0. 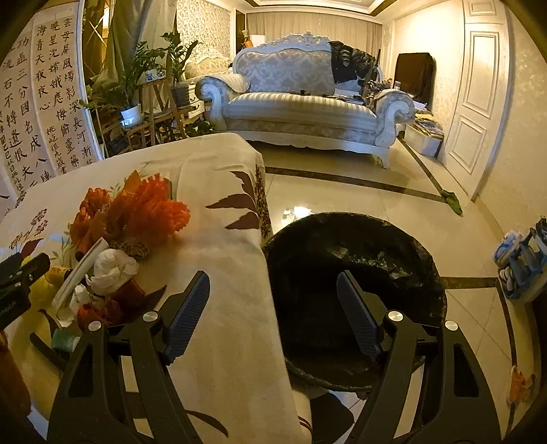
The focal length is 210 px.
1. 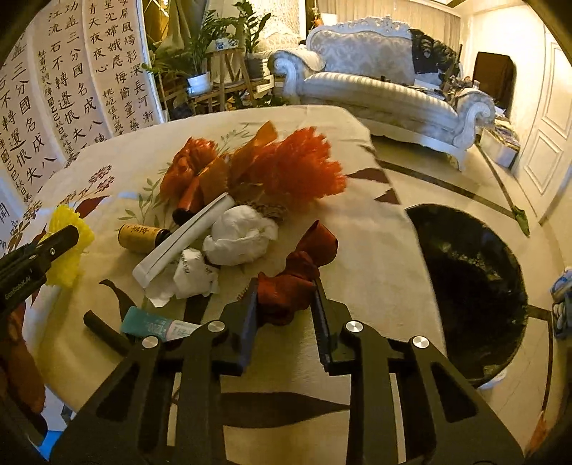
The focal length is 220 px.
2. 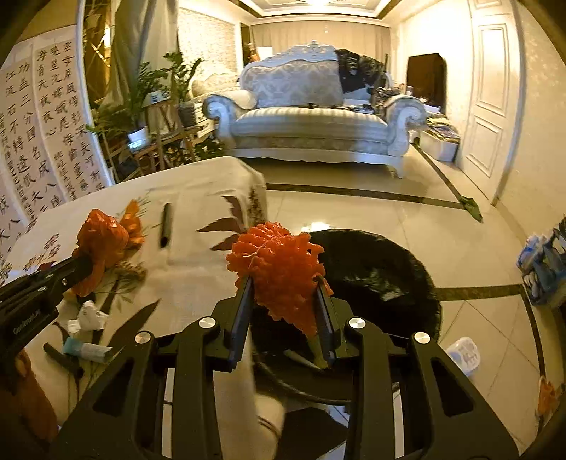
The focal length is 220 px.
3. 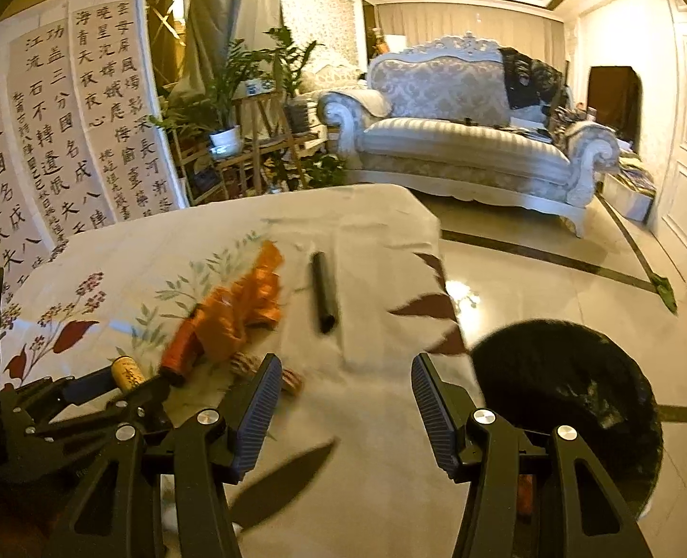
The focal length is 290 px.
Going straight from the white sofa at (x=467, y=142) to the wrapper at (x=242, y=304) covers 1.63 meters.
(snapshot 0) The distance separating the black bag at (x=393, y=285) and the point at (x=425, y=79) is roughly 3.38 meters.
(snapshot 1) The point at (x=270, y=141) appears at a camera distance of 0.19 meters.
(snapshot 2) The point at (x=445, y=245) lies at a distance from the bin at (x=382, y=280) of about 1.13 meters.
